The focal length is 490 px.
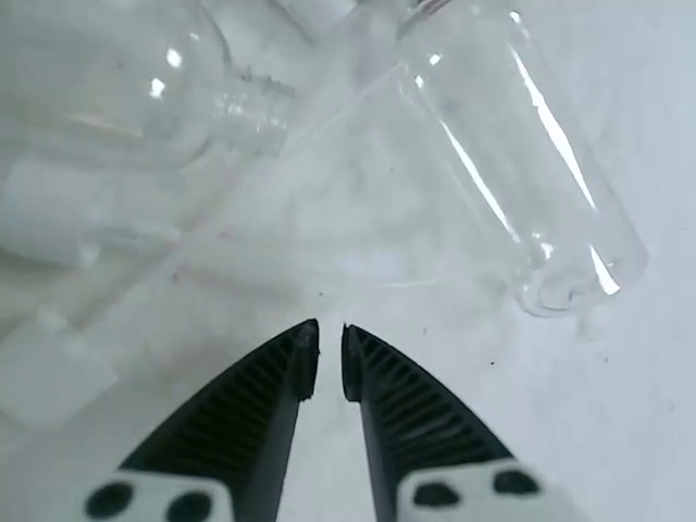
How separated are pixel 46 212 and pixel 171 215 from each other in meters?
0.028

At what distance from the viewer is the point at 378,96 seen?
0.153m

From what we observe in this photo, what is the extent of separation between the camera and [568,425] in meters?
0.180

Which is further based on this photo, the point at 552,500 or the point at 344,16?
the point at 344,16

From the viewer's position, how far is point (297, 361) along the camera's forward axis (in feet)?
0.368

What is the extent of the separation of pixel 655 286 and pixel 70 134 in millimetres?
208

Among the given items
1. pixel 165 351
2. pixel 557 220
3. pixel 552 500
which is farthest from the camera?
pixel 557 220

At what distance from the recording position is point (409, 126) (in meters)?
0.157

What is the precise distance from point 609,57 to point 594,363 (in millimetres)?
117

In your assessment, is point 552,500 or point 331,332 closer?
point 552,500

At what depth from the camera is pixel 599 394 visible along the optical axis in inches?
7.33

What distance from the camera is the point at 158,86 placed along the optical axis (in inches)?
5.07

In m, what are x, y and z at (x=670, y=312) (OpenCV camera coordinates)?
(0.126, 0.021, 0.200)

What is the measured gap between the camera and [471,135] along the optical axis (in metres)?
0.165

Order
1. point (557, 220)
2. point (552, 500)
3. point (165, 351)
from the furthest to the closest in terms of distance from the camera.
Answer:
1. point (557, 220)
2. point (165, 351)
3. point (552, 500)

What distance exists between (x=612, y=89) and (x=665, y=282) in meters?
0.080

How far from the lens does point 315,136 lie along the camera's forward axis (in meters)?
0.145

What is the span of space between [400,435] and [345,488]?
0.228 ft

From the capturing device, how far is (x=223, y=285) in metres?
0.135

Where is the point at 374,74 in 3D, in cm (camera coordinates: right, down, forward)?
(0.4, -5.8, 15.2)

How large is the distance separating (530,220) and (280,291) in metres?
0.093

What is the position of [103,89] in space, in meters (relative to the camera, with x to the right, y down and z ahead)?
(-0.064, -0.043, 0.123)

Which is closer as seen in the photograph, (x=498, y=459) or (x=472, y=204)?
(x=498, y=459)
